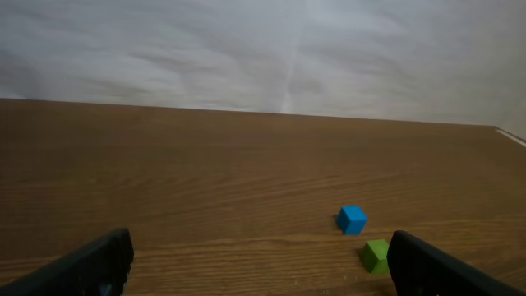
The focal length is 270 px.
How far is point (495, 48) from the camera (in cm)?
73.1
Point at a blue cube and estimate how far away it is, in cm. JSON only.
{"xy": [351, 220], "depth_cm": 34.8}
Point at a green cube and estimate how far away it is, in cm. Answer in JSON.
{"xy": [373, 255], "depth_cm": 31.1}
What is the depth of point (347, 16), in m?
0.592
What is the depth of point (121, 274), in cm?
9.3
